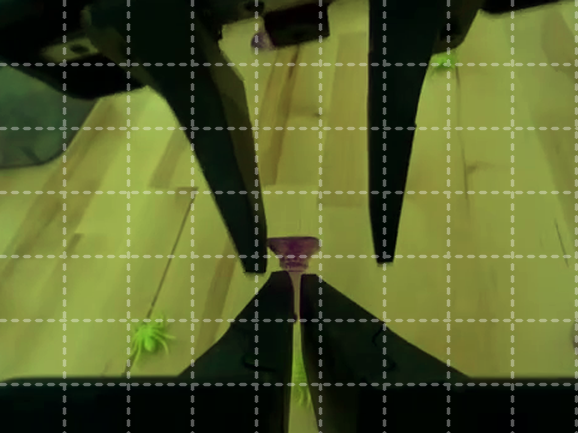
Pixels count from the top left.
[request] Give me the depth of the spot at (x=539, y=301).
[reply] about 19.8 cm
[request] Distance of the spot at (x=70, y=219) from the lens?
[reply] about 29.5 cm
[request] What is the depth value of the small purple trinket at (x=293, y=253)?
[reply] about 10.8 cm
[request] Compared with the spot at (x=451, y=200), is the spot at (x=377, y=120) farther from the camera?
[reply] no
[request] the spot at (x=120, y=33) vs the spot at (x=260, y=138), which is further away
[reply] the spot at (x=260, y=138)
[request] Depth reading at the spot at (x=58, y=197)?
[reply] about 31.4 cm
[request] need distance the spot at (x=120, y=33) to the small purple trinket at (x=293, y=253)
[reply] about 7.2 cm
